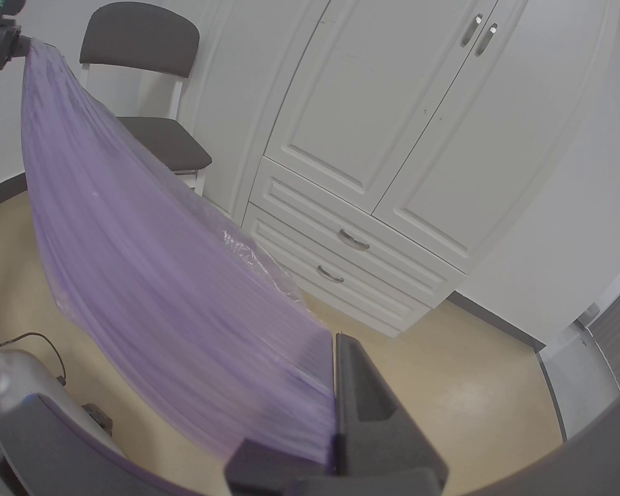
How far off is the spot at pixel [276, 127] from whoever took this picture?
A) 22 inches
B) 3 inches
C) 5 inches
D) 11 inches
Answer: A)
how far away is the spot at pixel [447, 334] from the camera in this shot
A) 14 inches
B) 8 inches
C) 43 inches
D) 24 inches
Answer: C)
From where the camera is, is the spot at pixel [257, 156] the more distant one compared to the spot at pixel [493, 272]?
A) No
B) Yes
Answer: A)
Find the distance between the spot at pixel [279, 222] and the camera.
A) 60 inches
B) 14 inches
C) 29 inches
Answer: C)
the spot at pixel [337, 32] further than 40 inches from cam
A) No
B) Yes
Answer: A)
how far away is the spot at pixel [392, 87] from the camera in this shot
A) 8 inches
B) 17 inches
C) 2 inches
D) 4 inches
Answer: B)
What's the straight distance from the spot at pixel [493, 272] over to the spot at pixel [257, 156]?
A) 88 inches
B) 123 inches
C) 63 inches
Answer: C)
